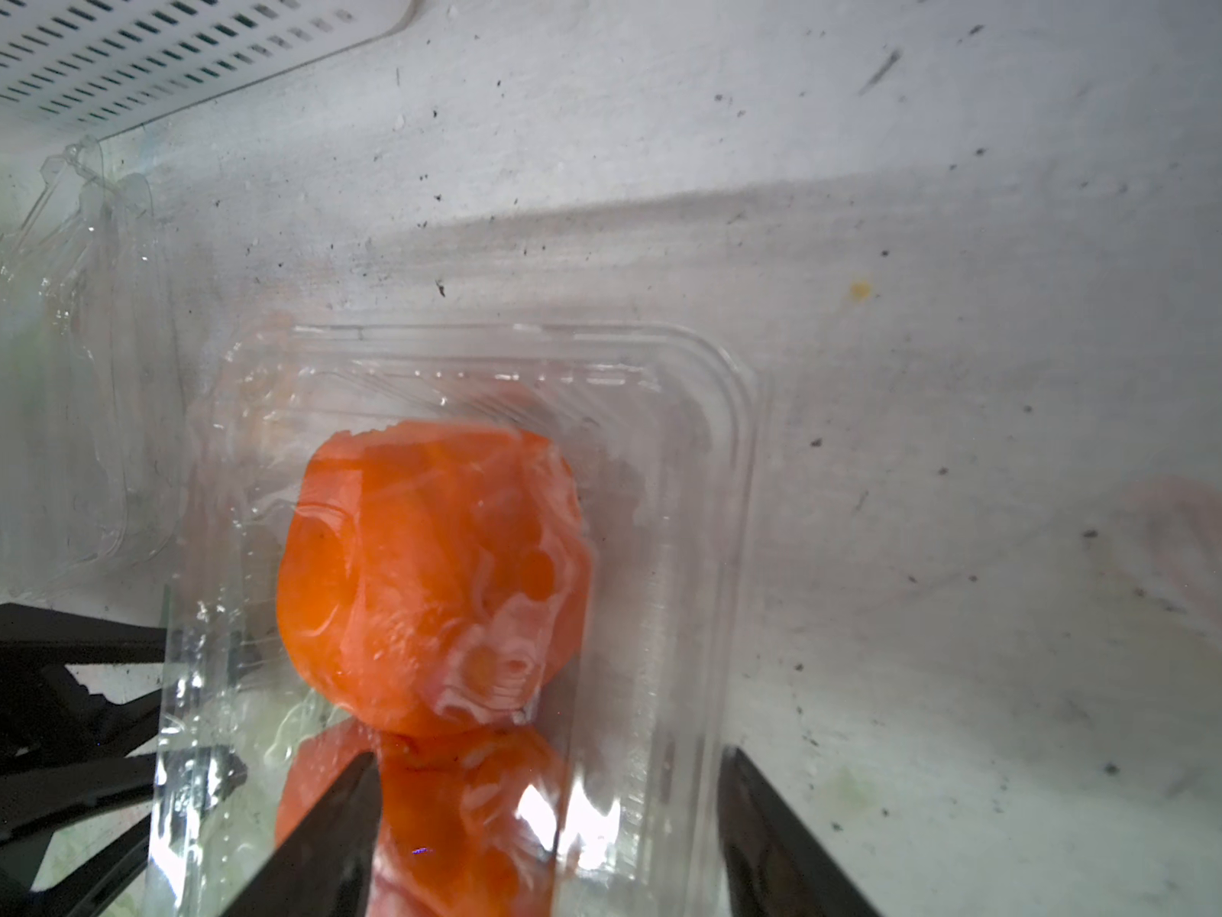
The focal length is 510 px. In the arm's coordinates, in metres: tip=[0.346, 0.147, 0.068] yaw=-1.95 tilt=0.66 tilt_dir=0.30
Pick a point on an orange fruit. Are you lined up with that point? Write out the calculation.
Orange fruit: at (438, 562)
Where the gripper would land, going straight down: (641, 670)
Gap right in the picture ≈ -0.030 m
Gap up in the picture ≈ 0.033 m
Picture right, in the arm's axes = (cos(yaw), sin(yaw)) = (cos(-1.95), sin(-1.95)) = (-0.370, -0.929)
Picture up, in the arm's axes = (-sin(yaw), cos(yaw)) = (0.929, -0.370)
Move = gap right * picture right + gap up * picture up = -0.030 * (-0.370, -0.929) + 0.033 * (0.929, -0.370) = (0.042, 0.016) m
Goal = tip + move = (0.346, 0.147) + (0.042, 0.016) = (0.388, 0.163) m
Length of the move = sqrt(0.042^2 + 0.016^2) = 0.045 m
Lined up (within 0.02 m)? 0.045 >= 0.02, so no
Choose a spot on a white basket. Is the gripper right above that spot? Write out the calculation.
White basket: at (1, 74)
Where the gripper would land, going straight down: (641, 670)
Gap right in the picture ≈ -0.257 m
Gap up in the picture ≈ 0.210 m
Picture right, in the arm's axes = (cos(yaw), sin(yaw)) = (cos(-1.95), sin(-1.95)) = (-0.370, -0.929)
Picture up, in the arm's axes = (-sin(yaw), cos(yaw)) = (0.929, -0.370)
Move = gap right * picture right + gap up * picture up = -0.257 * (-0.370, -0.929) + 0.210 * (0.929, -0.370) = (0.290, 0.161) m
Goal = tip + move = (0.346, 0.147) + (0.290, 0.161) = (0.636, 0.308) m
Length of the move = sqrt(0.290^2 + 0.161^2) = 0.332 m
Lined up (within 0.02 m)? 0.332 >= 0.02, so no
